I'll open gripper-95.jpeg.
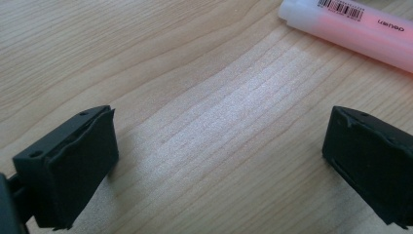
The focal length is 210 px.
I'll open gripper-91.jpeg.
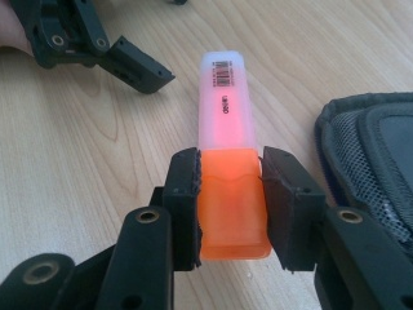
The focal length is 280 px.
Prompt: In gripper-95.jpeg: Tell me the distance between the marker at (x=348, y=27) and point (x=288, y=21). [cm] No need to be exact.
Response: ~3 centimeters

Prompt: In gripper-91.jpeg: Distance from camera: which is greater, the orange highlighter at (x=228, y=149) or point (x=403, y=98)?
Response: point (x=403, y=98)

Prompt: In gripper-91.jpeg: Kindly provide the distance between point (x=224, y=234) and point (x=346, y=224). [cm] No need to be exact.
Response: ~4 centimeters

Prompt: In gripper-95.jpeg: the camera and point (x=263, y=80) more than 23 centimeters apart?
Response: no

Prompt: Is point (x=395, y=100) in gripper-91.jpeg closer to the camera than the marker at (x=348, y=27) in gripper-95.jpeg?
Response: no

